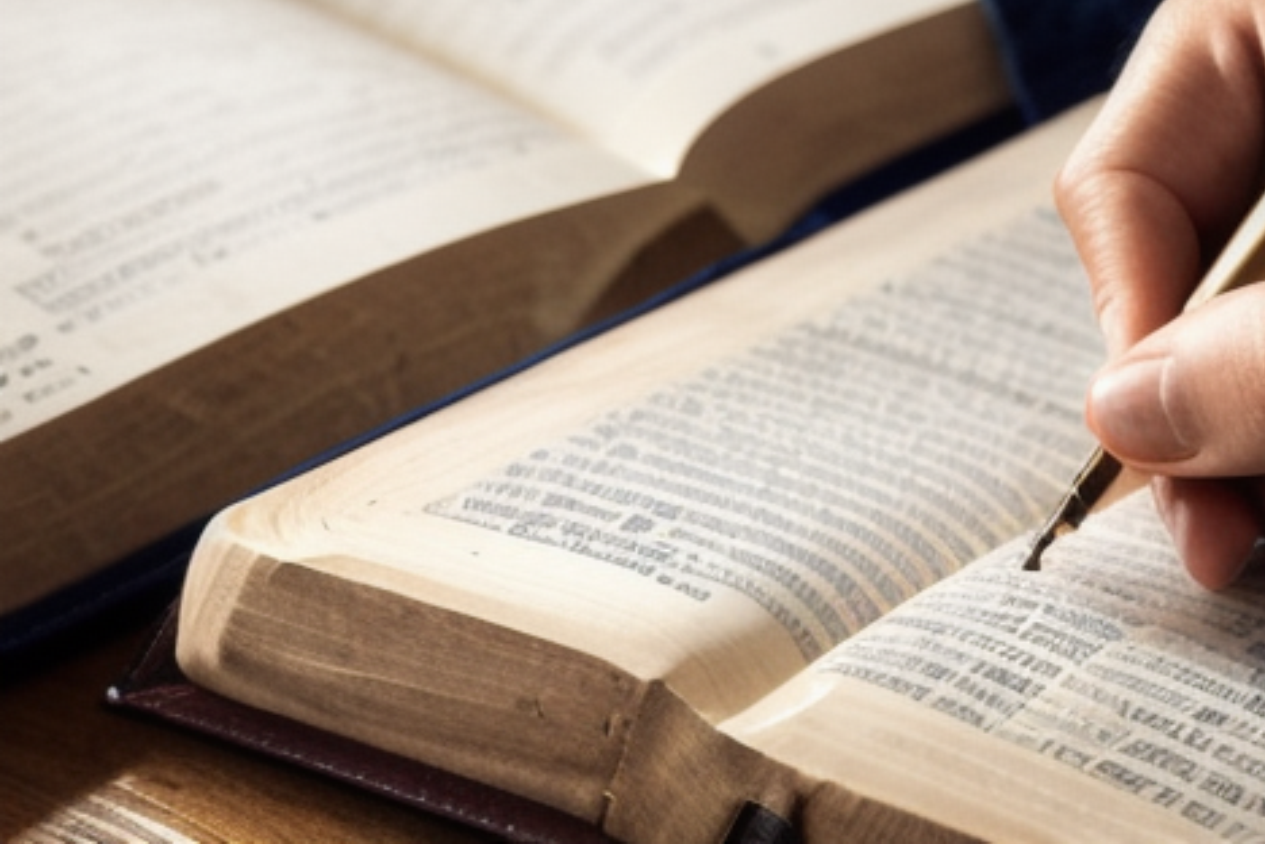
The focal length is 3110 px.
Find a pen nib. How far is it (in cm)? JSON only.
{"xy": [1074, 504], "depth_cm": 39.1}
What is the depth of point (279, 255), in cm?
46.3
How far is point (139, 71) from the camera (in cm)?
52.3
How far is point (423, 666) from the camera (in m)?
0.372
